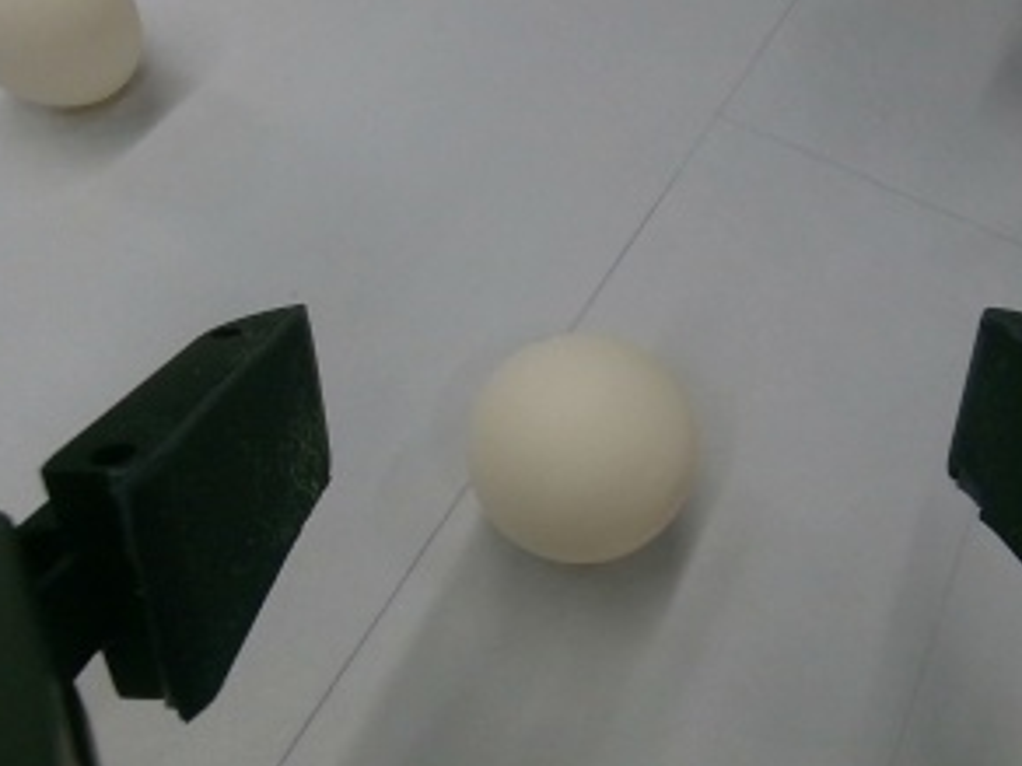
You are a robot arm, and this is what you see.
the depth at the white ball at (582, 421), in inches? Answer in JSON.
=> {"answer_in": 4.6}
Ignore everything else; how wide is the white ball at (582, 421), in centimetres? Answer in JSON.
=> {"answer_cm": 3.7}
